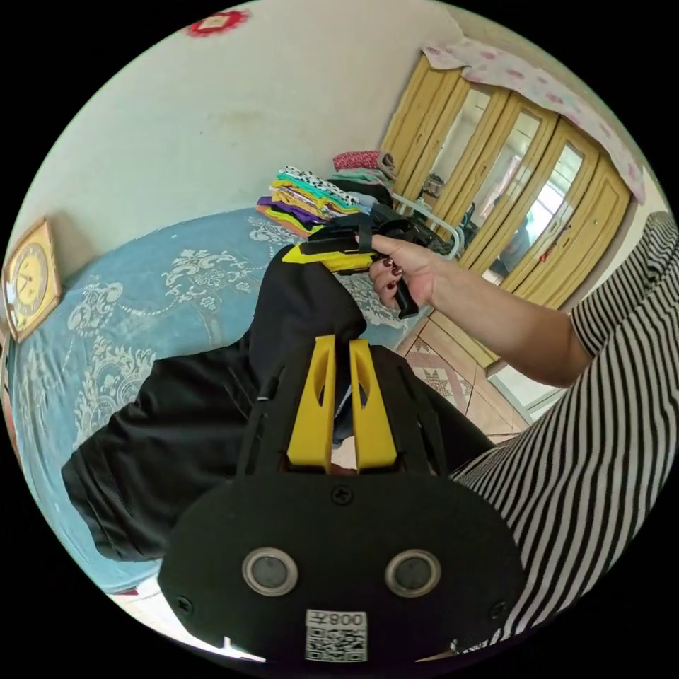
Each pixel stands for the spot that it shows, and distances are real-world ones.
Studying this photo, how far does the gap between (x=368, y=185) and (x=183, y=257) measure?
1.372 metres

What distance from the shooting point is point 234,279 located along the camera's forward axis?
71.7 centimetres

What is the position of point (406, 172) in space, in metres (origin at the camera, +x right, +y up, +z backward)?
(0.631, 1.687, -1.449)

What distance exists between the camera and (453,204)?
1.426 m

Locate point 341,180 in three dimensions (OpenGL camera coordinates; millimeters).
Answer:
(2, 1311, -1265)

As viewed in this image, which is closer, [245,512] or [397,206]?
[245,512]

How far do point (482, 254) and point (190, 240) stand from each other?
2.205 metres

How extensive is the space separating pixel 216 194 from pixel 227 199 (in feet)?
0.293

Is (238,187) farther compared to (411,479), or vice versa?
(238,187)

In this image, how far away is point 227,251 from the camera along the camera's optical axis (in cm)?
80.4

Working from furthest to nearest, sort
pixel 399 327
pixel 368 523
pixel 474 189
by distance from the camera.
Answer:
pixel 474 189
pixel 399 327
pixel 368 523

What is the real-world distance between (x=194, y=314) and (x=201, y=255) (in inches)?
14.98

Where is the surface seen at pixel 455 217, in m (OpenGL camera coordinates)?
(1.071, 1.211, -1.474)

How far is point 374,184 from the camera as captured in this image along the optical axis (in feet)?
4.067

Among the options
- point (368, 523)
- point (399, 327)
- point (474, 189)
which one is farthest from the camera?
point (474, 189)

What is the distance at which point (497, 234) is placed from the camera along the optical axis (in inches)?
49.73

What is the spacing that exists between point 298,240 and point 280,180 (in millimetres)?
464

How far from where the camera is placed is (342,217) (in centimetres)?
87.0

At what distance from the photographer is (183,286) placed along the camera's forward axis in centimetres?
61.1

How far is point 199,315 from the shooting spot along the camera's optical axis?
571 millimetres

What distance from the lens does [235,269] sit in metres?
0.751

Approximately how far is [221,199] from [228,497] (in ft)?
5.028

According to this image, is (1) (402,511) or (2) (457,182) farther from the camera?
(2) (457,182)
